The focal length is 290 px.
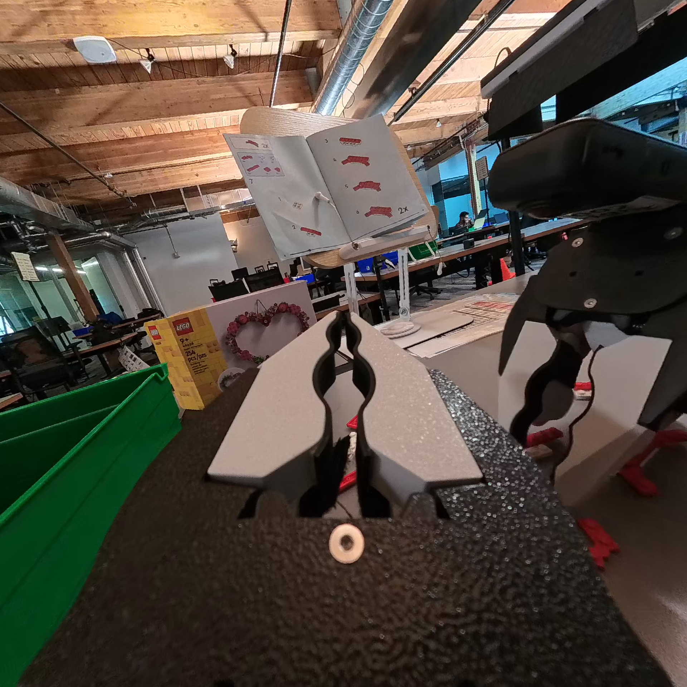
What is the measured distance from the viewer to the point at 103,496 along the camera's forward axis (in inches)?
6.09

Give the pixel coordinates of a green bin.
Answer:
(74, 446)

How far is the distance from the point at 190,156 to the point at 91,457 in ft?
19.450

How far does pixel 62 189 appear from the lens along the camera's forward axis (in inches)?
183.52

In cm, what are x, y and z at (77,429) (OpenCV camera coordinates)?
(-25.1, 8.1, 27.2)

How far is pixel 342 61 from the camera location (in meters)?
2.762

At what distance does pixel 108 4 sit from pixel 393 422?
399.2 centimetres

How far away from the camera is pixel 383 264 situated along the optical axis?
6.681 ft

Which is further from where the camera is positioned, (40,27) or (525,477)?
(40,27)

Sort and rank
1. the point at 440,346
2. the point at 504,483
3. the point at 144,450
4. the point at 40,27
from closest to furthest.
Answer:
the point at 504,483
the point at 144,450
the point at 440,346
the point at 40,27

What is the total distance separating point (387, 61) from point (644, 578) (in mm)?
4302

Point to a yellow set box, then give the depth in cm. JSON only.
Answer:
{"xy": [193, 353], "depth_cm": 39.2}

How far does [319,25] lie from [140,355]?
5032mm

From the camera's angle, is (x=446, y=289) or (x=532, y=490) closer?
(x=532, y=490)

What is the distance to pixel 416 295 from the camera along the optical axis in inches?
190.85

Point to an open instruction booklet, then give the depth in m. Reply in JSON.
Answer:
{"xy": [327, 186], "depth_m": 0.424}

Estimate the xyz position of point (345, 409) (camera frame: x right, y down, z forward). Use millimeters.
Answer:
(3, 73, 317)

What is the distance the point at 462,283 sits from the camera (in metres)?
4.796

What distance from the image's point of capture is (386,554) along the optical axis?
1.90 inches

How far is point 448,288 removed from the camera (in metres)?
4.688
